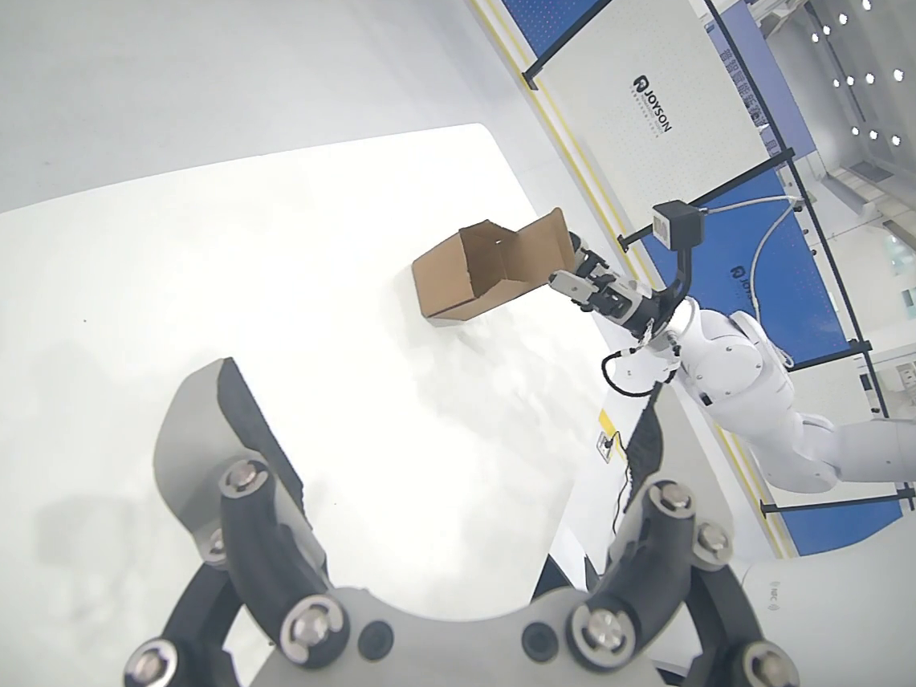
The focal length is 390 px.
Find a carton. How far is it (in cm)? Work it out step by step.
Pixel: (444, 281)
Opposite edges: (417, 296), (567, 228)
Apparent size = sqrt((567 - 417)^2 + (296 - 228)^2) = 165 px
True size: about 19.3 cm
Depth = focal length * true size / apparent size = 390 * 19.3 / 165 = 45.6 cm
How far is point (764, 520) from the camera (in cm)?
343.1
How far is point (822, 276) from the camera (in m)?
2.477
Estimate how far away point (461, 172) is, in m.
0.644
